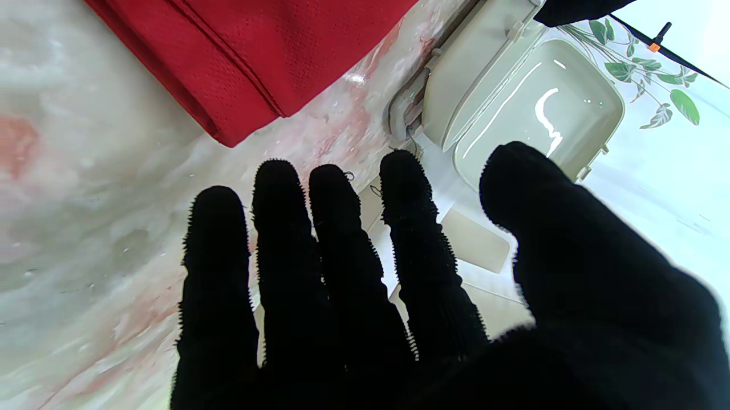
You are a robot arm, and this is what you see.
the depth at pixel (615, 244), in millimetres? 60
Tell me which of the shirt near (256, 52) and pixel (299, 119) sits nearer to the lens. shirt near (256, 52)
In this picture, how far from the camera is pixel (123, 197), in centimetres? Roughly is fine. 15
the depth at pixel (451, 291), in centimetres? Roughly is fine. 10
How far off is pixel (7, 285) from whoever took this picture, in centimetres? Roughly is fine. 13
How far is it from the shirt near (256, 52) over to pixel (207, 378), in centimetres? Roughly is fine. 11
